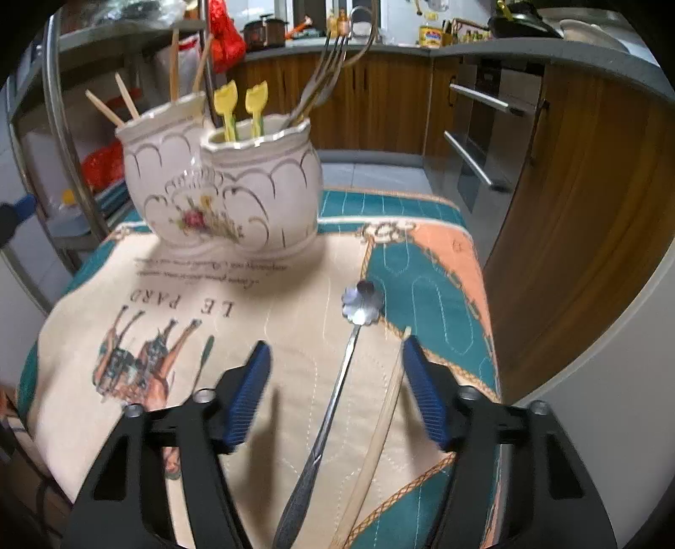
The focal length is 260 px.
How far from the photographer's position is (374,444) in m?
0.109

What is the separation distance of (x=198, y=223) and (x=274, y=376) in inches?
5.10

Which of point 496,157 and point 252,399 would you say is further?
point 496,157

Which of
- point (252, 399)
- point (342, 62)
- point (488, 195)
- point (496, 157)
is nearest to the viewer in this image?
point (252, 399)

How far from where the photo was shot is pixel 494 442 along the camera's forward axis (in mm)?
50

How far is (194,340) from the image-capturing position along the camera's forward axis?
0.152 m

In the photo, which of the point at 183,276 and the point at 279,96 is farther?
the point at 279,96

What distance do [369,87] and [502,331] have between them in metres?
1.364

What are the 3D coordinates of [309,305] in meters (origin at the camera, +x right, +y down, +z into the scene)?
(-0.019, 0.017, 0.172)

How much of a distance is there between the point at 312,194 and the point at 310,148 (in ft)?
0.109

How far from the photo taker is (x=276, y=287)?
7.22 inches

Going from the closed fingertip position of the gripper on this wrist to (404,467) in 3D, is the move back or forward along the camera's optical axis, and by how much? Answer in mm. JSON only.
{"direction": "back", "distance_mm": 31}

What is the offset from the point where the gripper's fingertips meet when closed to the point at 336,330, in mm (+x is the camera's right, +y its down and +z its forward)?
(-2, -5, 28)

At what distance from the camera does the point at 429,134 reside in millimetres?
1270

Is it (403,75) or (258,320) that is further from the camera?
(403,75)

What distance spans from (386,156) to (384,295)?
1.526 metres

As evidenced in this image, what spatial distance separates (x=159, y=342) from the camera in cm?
14.8

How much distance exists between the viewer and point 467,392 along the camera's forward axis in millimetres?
72

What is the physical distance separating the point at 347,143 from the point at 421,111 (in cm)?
49.5

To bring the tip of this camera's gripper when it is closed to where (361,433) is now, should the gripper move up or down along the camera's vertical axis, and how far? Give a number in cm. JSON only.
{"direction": "down", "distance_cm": 4.0}

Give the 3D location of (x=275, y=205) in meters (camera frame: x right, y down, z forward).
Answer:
(-0.040, -0.047, 0.159)

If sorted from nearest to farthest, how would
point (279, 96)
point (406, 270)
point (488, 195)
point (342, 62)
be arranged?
1. point (342, 62)
2. point (406, 270)
3. point (488, 195)
4. point (279, 96)

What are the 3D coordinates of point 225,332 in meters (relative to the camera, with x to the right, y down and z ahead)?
(-0.074, 0.035, 0.157)

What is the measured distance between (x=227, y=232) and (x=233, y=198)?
35mm

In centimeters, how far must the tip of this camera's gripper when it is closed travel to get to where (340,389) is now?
2.3

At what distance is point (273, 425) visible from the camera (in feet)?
0.383

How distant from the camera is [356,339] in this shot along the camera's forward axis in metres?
0.152
